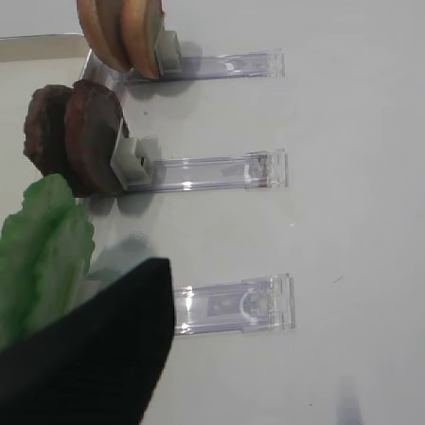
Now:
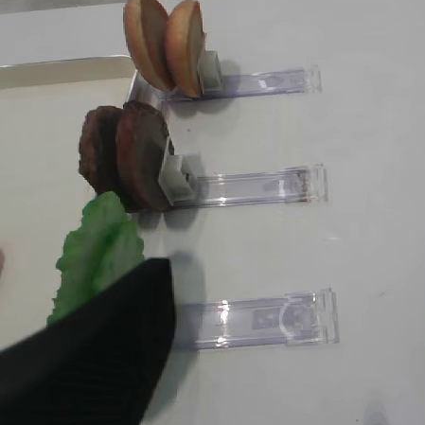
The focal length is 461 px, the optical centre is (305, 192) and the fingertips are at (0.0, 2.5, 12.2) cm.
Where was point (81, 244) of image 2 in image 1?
[21, 228]
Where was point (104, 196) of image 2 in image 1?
[49, 178]
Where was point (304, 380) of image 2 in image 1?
[261, 366]
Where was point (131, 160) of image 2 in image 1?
[80, 142]
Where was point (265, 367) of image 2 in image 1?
[222, 354]
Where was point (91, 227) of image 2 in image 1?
[33, 211]
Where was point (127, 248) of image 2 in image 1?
[74, 233]
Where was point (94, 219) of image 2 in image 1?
[36, 202]
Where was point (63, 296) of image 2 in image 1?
[1, 282]
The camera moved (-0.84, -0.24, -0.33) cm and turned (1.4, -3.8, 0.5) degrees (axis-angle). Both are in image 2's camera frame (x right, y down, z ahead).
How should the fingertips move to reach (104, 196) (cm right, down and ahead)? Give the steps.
Match in image 1: (49, 178)
Lens distortion: small
Corrected for the turn = (49, 178) rotated by (-1.4, 3.8, -0.5) degrees = (88, 192)
Disparity in x = 88 − 104 = -16 px
Pixels from centre = 88 − 305 = -217 px
Depth = (focal length × move right − pixels from centre × move ahead) ÷ disparity = (461 × (-0.84) − (-217) × (-0.33)) ÷ (-16) = (-387.24 − 71.61) ÷ (-16) = -458.85 ÷ (-16) = 28.7 cm
Right of the camera = (x − centre x) × depth ÷ focal length = (104 − 305) × 28.7 ÷ 461 = -12.5 cm
Down from the camera = (y − centre y) × depth ÷ focal length = (196 − 192) × 28.7 ÷ 461 = 0.2 cm
From the fingertips = (right, down, depth) − fingertips = (-12.5, 0.2, 28.7) − (0.0, 2.5, 12.2) = (-12.5, -2.3, 16.5) cm
Between the fingers? no
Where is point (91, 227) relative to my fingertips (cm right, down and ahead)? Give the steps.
Match in image 1: (33, 211)
Lens distortion: small
Corrected for the turn = (33, 211) rotated by (-1.4, 3.8, -0.5) degrees = (73, 224)
Disparity in x = 73 − 91 = -18 px
Pixels from centre = 73 − 305 = -232 px
Depth = (focal length × move right − pixels from centre × move ahead) ÷ disparity = (461 × (-0.84) − (-232) × (-0.33)) ÷ (-18) = (-387.24 − 76.56) ÷ (-18) = -463.8 ÷ (-18) = 25.8 cm
Right of the camera = (x − centre x) × depth ÷ focal length = (91 − 305) × 25.8 ÷ 461 = -12.0 cm
Down from the camera = (y − centre y) × depth ÷ focal length = (227 − 192) × 25.8 ÷ 461 = 2.0 cm
From the fingertips = (right, down, depth) − fingertips = (-12.0, 2.0, 25.8) − (0.0, 2.5, 12.2) = (-12.0, -0.5, 13.6) cm
Between the fingers? no
